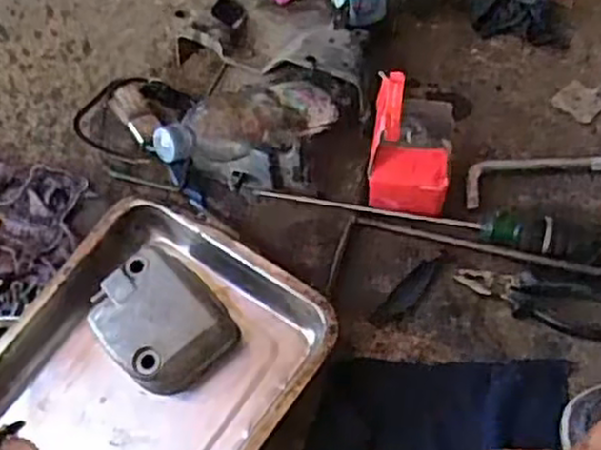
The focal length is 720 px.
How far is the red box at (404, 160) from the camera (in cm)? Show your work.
Edge pixels: (403, 73), (384, 211)
True size ≈ 13.7 cm
Size in the image = sqrt((403 - 384)^2 + (211 - 73)^2) = 139 px
Distance = focal length * true size / size in the image = 720 * 13.7 / 139 = 71.0 cm
